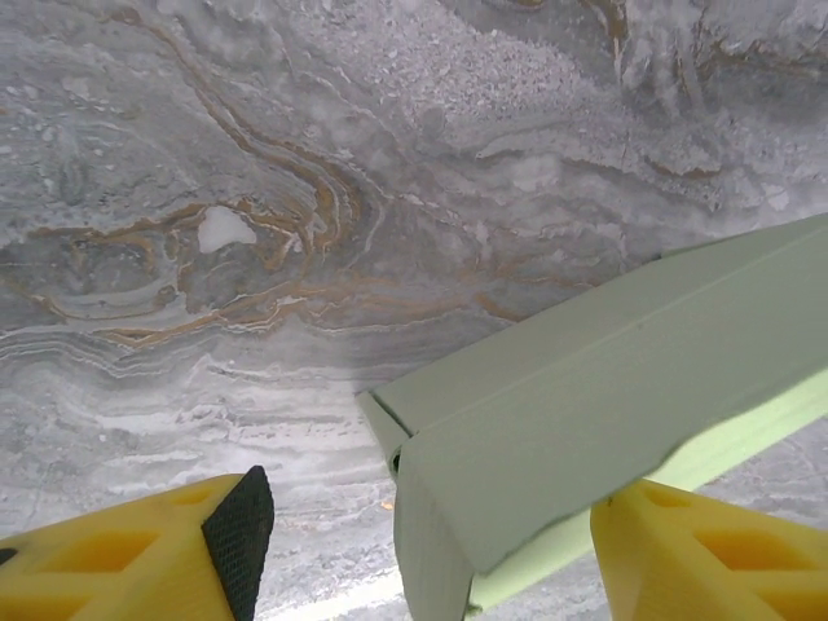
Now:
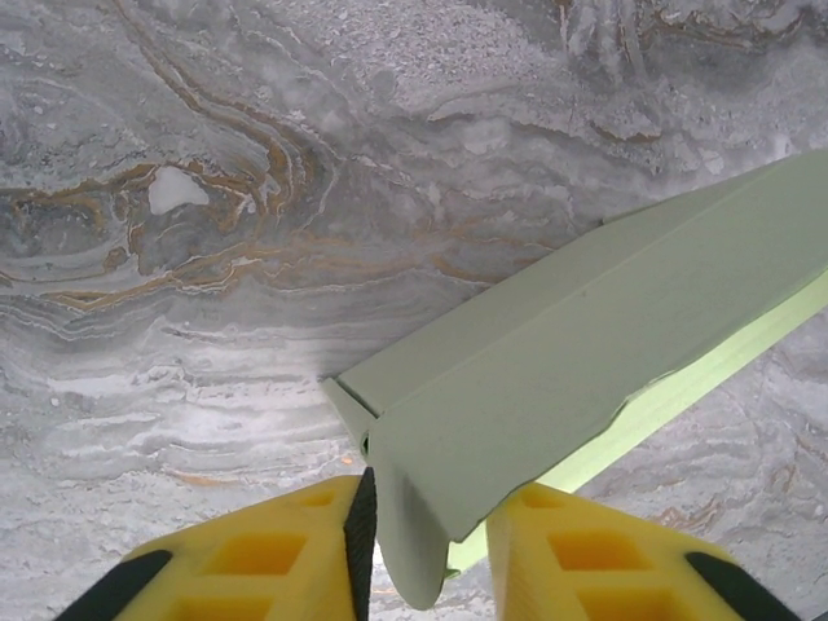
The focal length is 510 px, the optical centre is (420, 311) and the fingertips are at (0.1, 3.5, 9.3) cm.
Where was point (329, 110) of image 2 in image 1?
[377, 148]
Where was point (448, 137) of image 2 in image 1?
[496, 175]
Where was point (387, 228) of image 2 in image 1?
[433, 267]
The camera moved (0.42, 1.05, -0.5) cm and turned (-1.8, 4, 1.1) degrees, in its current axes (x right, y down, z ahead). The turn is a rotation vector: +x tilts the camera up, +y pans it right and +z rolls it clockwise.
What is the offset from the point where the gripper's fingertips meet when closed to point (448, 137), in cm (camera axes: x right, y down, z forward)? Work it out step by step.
Same point in image 1: (496, 175)
Lens distortion: small
Without the rotation = (496, 175) rotated by (1.8, -4, -1.1) degrees = (458, 158)
Shift in y = 158 − 137 = 21 px
Pixels from centre = 158 − 311 = -153 px
Depth = (focal length × move down − pixels from centre × move ahead) / shift = (510 × 1.05 − (-153) × (-0.5)) / 21 = (535.5 − 76.5) / 21 = 459 / 21 = 21.9 cm
Right of the camera = (x − centre x) × depth / focal length = (448 − 420) × 21.9 / 510 = 1.2 cm
Down from the camera = (y − centre y) × depth / focal length = (137 − 311) × 21.9 / 510 = -7.5 cm
Offset = (right, down, depth) − fingertips = (1.2, -7.5, 21.9) − (0.1, 3.5, 9.3) = (1.1, -11.0, 12.6) cm
Is that point where the fingertips would close? no
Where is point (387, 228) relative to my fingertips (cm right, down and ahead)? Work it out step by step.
Same point in image 1: (433, 267)
Lens distortion: small
Without the rotation = (433, 267) rotated by (1.8, -4, -1.1) degrees = (396, 251)
Shift in y = 251 − 228 = 23 px
Pixels from centre = 251 − 311 = -60 px
Depth = (focal length × move down − pixels from centre × move ahead) / shift = (510 × 1.05 − (-60) × (-0.5)) / 23 = (535.5 − 30) / 23 = 505.5 / 23 = 22.0 cm
Right of the camera = (x − centre x) × depth / focal length = (387 − 420) × 22.0 / 510 = -1.4 cm
Down from the camera = (y − centre y) × depth / focal length = (228 − 311) × 22.0 / 510 = -3.6 cm
Offset = (right, down, depth) − fingertips = (-1.4, -3.6, 22.0) − (0.1, 3.5, 9.3) = (-1.5, -7.1, 12.7) cm
Is that point where the fingertips would close? no
